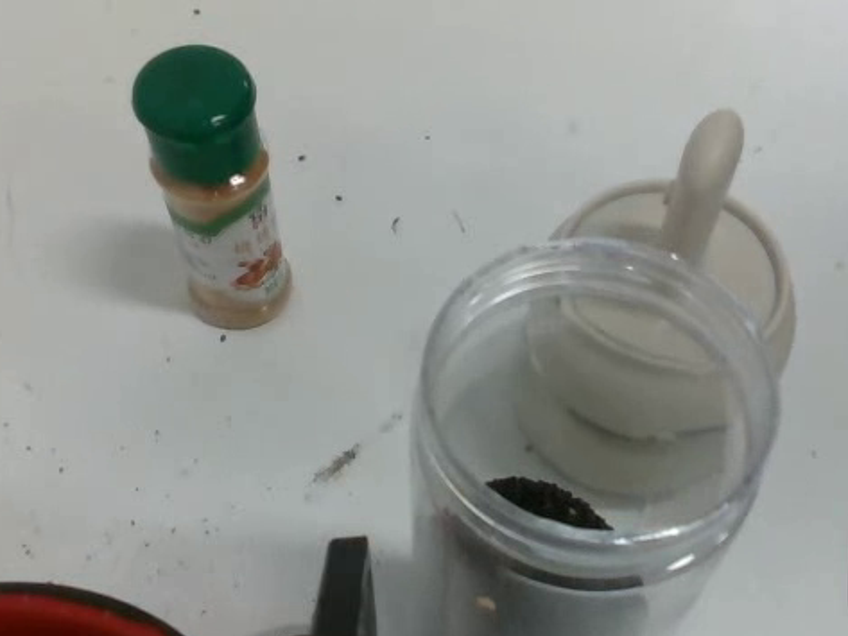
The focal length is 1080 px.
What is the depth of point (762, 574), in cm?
35.9
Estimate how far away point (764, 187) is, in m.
0.441
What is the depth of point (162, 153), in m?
0.327
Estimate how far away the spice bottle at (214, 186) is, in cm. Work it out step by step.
Real size ~ 3.3 cm
Edges: (166, 201), (268, 171)
Apparent size = sqrt((268 - 166)**2 + (201 - 171)**2) = 106 px
Depth = focal length * real size / apparent size = 1080 * 3.3 / 106 = 33.6 cm
